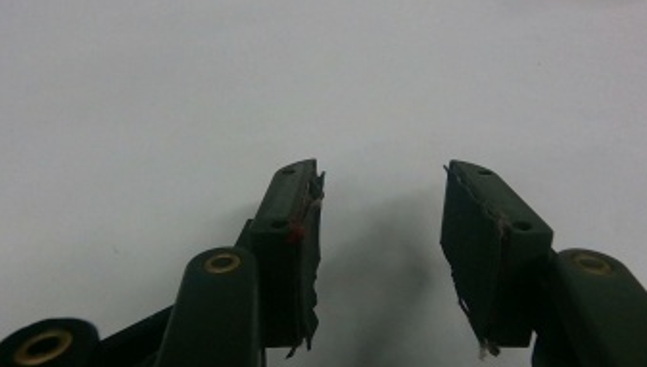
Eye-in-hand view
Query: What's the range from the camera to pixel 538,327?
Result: Close to 6.9 cm.
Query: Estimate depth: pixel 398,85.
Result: Around 15.7 cm.
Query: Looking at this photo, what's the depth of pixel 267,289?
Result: Its depth is about 7.5 cm.
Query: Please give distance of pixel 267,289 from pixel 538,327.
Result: 4.7 cm
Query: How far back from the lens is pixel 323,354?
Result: Close to 10.9 cm.
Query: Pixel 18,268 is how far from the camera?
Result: It's about 12.5 cm away.
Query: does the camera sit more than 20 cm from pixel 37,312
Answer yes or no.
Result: no
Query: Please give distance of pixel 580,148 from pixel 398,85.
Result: It comes to 6.8 cm.
